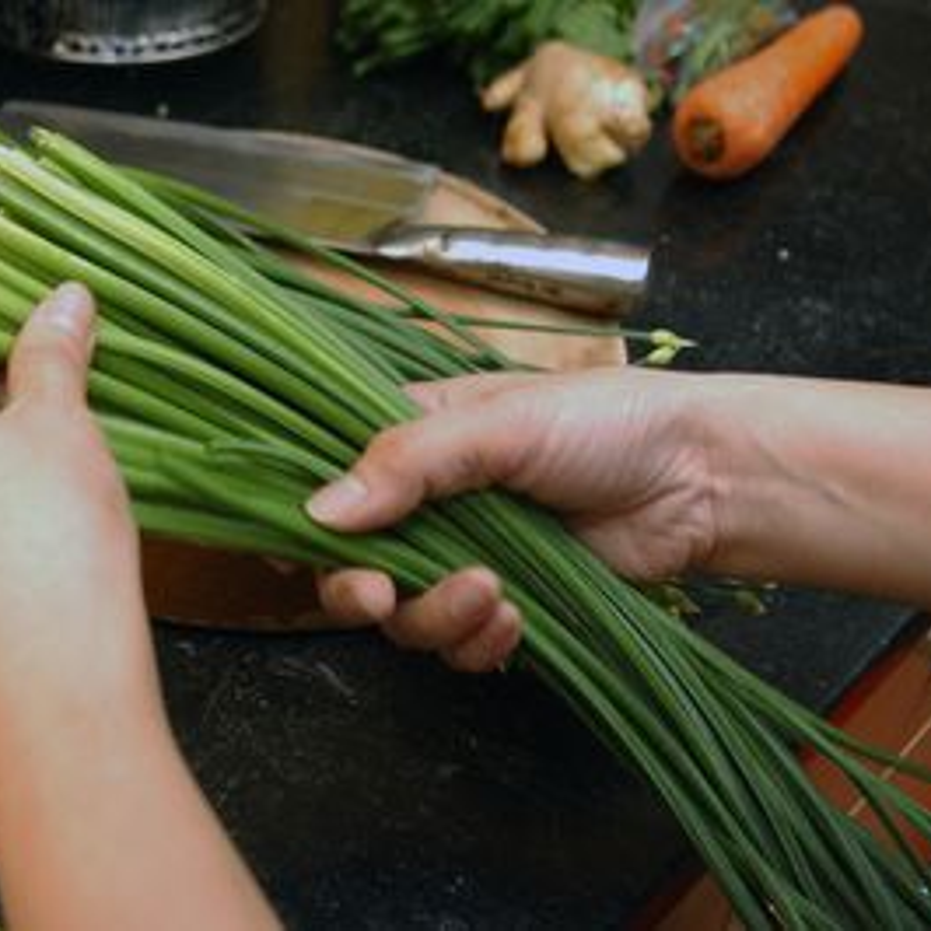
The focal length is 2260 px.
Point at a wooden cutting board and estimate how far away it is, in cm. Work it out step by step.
Location: (295, 589)
Opposite edges: (194, 624), (540, 229)
Apparent span = √((540 − 194)² + (624 − 229)²) = 525 px
Real span ≈ 18.7 cm
Depth = focal length × real span ÷ apparent span = 2260 × 18.7 ÷ 525 = 80.5 cm
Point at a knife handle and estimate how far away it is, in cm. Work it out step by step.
Location: (530, 264)
Opposite edges: (376, 243), (645, 281)
Apparent span = √((645 − 376)² + (281 − 243)²) = 272 px
Real span ≈ 10.9 cm
Depth = focal length × real span ÷ apparent span = 2260 × 10.9 ÷ 272 = 90.6 cm
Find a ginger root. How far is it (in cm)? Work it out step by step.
Location: (572, 110)
Opposite edges: (484, 99), (649, 120)
Apparent span = √((649 − 484)² + (120 − 99)²) = 166 px
Real span ≈ 7.8 cm
Depth = focal length × real span ÷ apparent span = 2260 × 7.8 ÷ 166 = 106.2 cm
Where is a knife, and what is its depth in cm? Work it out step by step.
Location: (351, 201)
Opposite edges: (8, 103), (638, 292)
Apparent span = √((638 − 8)² + (292 − 103)²) = 658 px
Real span ≈ 27.7 cm
Depth = focal length × real span ÷ apparent span = 2260 × 27.7 ÷ 658 = 95.1 cm
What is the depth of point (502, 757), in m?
0.781
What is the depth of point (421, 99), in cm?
115.1
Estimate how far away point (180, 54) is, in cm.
111.0
